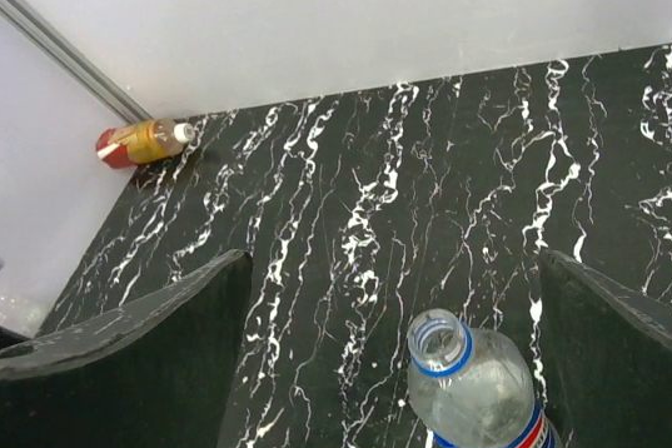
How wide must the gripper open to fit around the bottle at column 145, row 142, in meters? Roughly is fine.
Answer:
Maybe 0.07 m.
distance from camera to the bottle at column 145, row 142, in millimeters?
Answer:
808 mm or so.
